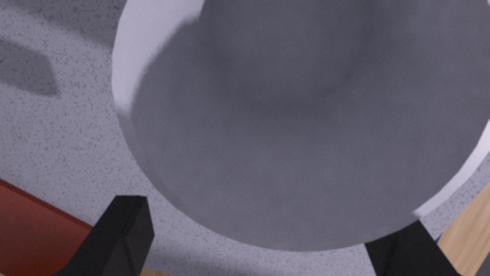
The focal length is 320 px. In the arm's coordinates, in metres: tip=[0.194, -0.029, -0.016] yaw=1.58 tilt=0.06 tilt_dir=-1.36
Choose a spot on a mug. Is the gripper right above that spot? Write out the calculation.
Mug: at (304, 112)
Going straight down, the gripper lands at: (264, 129)
Error right in the image ≈ 0.020 m
Error up in the image ≈ 0.018 m
Image right, in the arm's axes = (cos(yaw), sin(yaw)) = (cos(1.58), sin(1.58)) = (-0.009, 1.000)
Image up, in the arm's axes = (-sin(yaw), cos(yaw)) = (-1.000, -0.009)
Move = error right * image right + error up * image up = 0.020 * (-0.009, 1.000) + 0.018 * (-1.000, -0.009) = (-0.018, 0.020) m
New position = tip + move = (0.194, -0.029) + (-0.018, 0.020) = (0.176, -0.009) m
Distance to move = sqrt((-0.018)^2 + 0.020^2) = 0.027 m
Lined up (within 0.02 m)? 0.027 >= 0.02, so no
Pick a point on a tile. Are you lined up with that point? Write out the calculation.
Tile: at (35, 234)
Going straight down, the gripper lands at: (264, 129)
Error right in the image ≈ -0.165 m
Error up in the image ≈ -0.087 m
Image right, in the arm's axes = (cos(yaw), sin(yaw)) = (cos(1.58), sin(1.58)) = (-0.009, 1.000)
Image up, in the arm's axes = (-sin(yaw), cos(yaw)) = (-1.000, -0.009)
Move = error right * image right + error up * image up = -0.165 * (-0.009, 1.000) + (-0.087) * (-1.000, -0.009) = (0.088, -0.164) m
New position = tip + move = (0.194, -0.029) + (0.088, -0.164) = (0.282, -0.193) m
Distance to move = sqrt(0.088^2 + (-0.164)^2) = 0.186 m
Lined up (within 0.02 m)? 0.186 >= 0.02, so no
